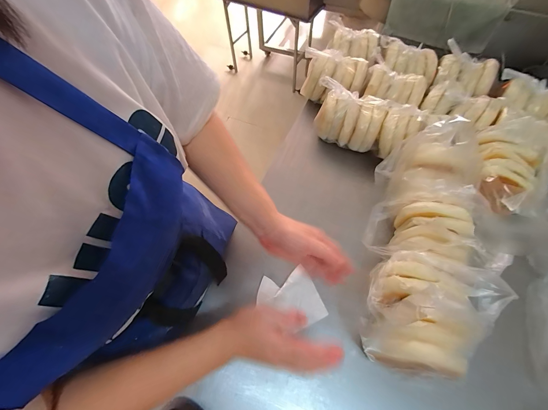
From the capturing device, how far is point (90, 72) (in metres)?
0.182

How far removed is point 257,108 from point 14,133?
7.042 feet

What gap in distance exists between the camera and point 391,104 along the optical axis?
586mm

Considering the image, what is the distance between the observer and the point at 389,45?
2.430 ft

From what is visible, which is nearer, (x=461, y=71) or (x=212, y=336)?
(x=212, y=336)

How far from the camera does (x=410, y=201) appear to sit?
1.621 feet

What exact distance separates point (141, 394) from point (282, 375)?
264 mm

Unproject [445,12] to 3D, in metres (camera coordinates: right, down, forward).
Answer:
(0.540, -0.605, 0.791)

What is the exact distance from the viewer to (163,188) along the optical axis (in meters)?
0.240

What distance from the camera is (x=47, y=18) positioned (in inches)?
6.31

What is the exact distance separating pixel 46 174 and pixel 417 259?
0.482 meters

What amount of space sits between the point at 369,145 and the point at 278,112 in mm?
1495

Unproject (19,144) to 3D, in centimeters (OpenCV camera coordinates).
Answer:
(-15.0, -3.5, 14.8)

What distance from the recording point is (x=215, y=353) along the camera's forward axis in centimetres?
32.0

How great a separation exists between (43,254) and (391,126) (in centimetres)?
65.0

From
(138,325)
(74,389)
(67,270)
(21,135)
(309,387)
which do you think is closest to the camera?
(21,135)

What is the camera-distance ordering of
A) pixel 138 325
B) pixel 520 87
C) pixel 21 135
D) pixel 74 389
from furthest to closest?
pixel 520 87
pixel 138 325
pixel 74 389
pixel 21 135

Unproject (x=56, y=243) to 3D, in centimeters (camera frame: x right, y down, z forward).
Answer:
(-14.9, 2.6, 17.2)

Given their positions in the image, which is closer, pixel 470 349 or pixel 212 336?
pixel 212 336

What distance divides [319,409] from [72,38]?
0.579 m

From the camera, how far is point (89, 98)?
18.0 cm

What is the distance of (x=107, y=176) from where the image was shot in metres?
0.193

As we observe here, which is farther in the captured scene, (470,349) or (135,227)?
(470,349)
